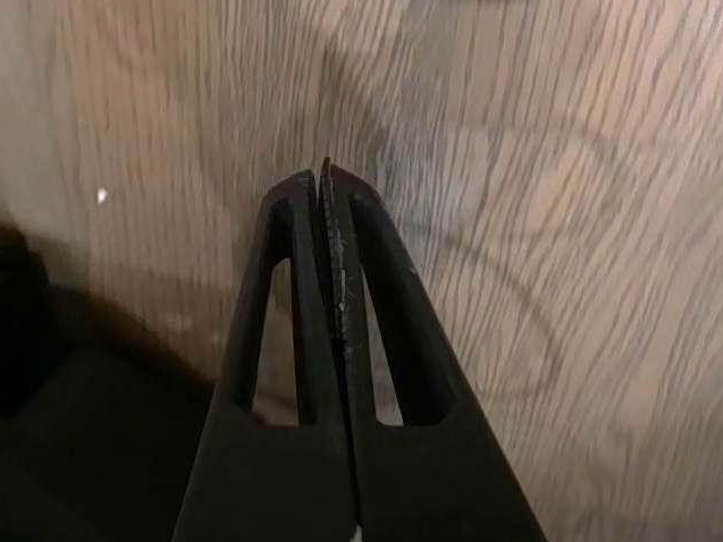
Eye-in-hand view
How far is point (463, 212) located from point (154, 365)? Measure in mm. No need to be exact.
284
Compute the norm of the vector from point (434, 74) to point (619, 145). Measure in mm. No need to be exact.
103
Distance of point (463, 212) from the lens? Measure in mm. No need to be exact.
438
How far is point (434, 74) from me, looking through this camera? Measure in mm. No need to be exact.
386
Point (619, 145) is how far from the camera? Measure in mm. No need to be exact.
397
